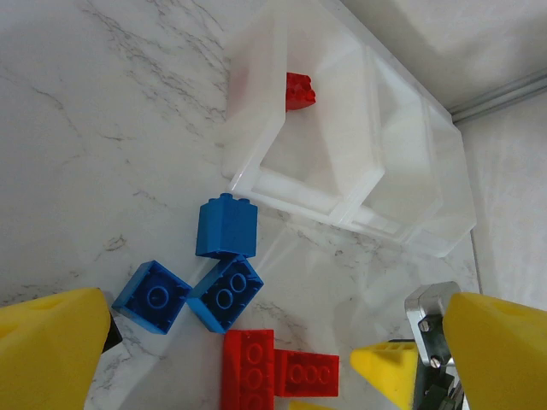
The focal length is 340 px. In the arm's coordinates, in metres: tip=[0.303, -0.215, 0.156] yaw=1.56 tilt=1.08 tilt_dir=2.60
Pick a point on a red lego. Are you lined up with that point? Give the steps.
Red lego: pixel (248, 359)
Going straight down, the gripper lands at: (120, 313)
Offset right in the image ≈ 0.090 m
Offset up in the image ≈ -0.027 m
Image right, in the arm's axes = (cos(yaw), sin(yaw)) = (cos(1.56), sin(1.56)) = (0.011, 1.000)
Image up, in the arm's axes = (-sin(yaw), cos(yaw)) = (-1.000, 0.011)
Move = offset right × image right + offset up × image up = 0.090 × (0.011, 1.000) + (-0.027) × (-1.000, 0.011) = (0.028, 0.090) m
Goal = tip + move = (0.303, -0.215) + (0.028, 0.090) = (0.331, -0.125) m
Length of the move = √(0.028² + 0.090²) = 0.094 m
Lined up (within 0.02 m)? 0.094 ≥ 0.02, so no
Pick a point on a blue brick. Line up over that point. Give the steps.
Blue brick: pixel (152, 298)
Going straight down, the gripper lands at: (120, 313)
Offset right in the image ≈ 0.018 m
Offset up in the image ≈ 0.009 m
Image right, in the arm's axes = (cos(yaw), sin(yaw)) = (cos(1.56), sin(1.56)) = (0.011, 1.000)
Image up, in the arm's axes = (-sin(yaw), cos(yaw)) = (-1.000, 0.011)
Move = offset right × image right + offset up × image up = 0.018 × (0.011, 1.000) + 0.009 × (-1.000, 0.011) = (-0.009, 0.018) m
Goal = tip + move = (0.303, -0.215) + (-0.009, 0.018) = (0.294, -0.197) m
Length of the move = √((-0.009)² + 0.018²) = 0.02012 m
Lined up already (within 0.02 m)? 0.02012 ≥ 0.02, so no
